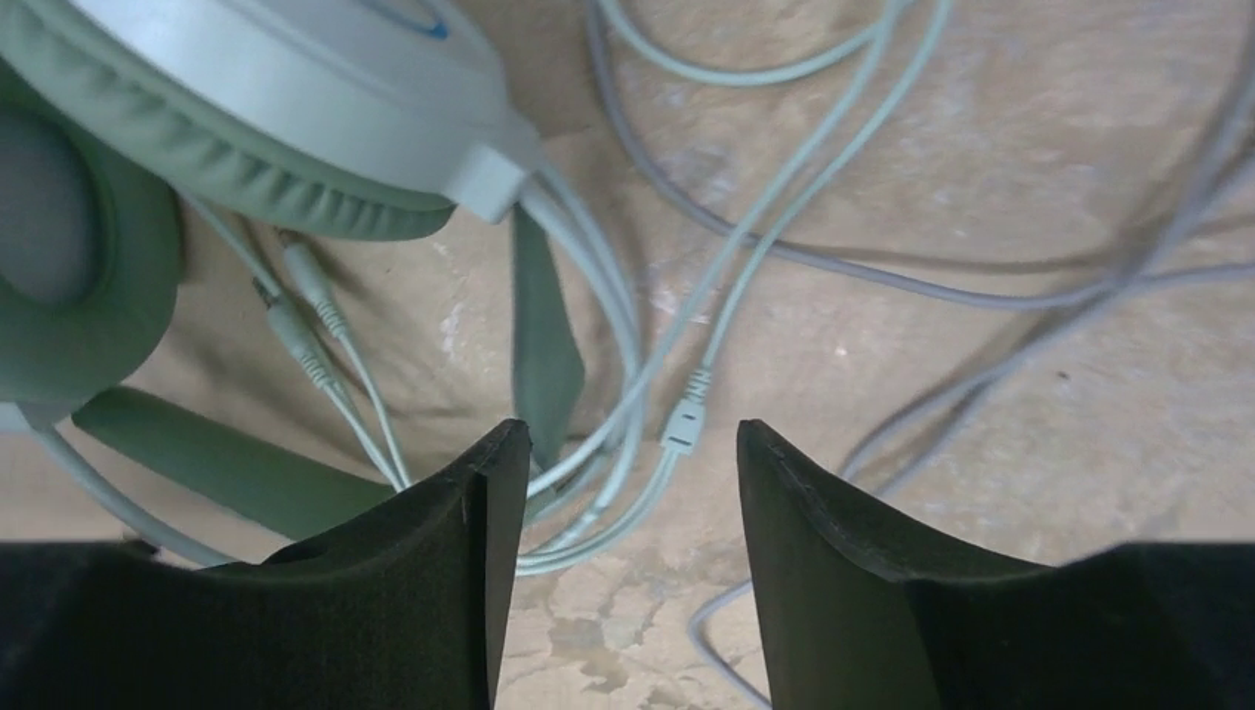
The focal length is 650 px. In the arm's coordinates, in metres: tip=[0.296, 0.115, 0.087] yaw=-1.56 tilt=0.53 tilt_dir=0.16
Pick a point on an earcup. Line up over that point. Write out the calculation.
Earcup: at (228, 163)
Spot straight below the gripper: (654, 324)
Offset right in the image ≈ -0.072 m
Offset up in the image ≈ 0.060 m
Image right, in the arm's axes = (cos(yaw), sin(yaw)) = (cos(-1.56), sin(-1.56)) = (0.011, -1.000)
Image up, in the arm's axes = (-sin(yaw), cos(yaw)) = (1.000, 0.011)
Move = offset right * image right + offset up * image up = -0.072 * (0.011, -1.000) + 0.060 * (1.000, 0.011) = (0.059, 0.073) m
New position = tip + move = (0.296, 0.115) + (0.059, 0.073) = (0.355, 0.188) m
Length of the move = sqrt(0.059^2 + 0.073^2) = 0.094 m
Lined up already (within 0.02 m)? 0.094 >= 0.02, so no
